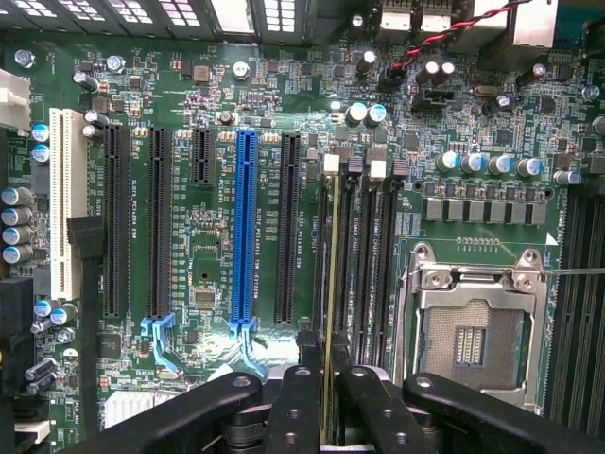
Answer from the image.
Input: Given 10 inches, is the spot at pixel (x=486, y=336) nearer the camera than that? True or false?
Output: true
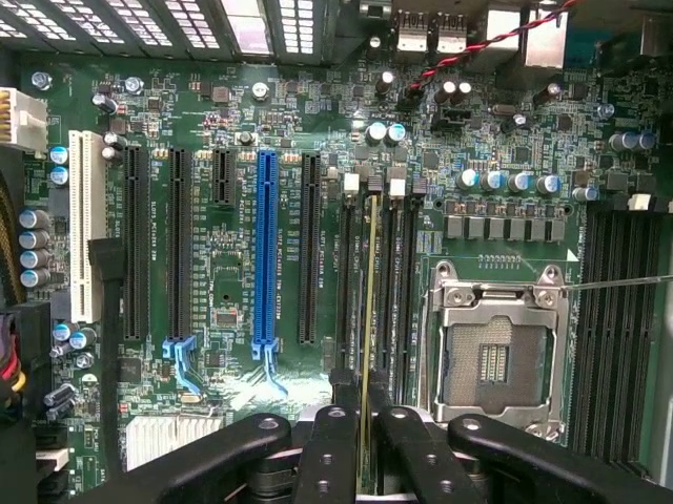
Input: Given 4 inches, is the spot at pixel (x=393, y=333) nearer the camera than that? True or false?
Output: false
